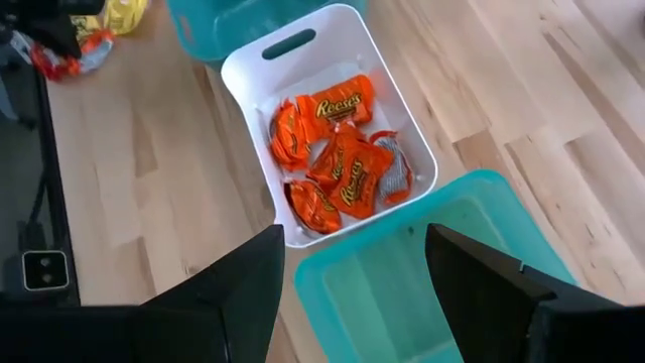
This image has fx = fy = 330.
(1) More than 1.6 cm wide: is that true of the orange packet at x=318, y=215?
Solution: Yes.
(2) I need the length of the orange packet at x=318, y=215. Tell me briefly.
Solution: Roughly 6.4 cm.
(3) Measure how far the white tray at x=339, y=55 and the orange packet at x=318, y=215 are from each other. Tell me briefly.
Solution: Somewhere around 17.2 cm.
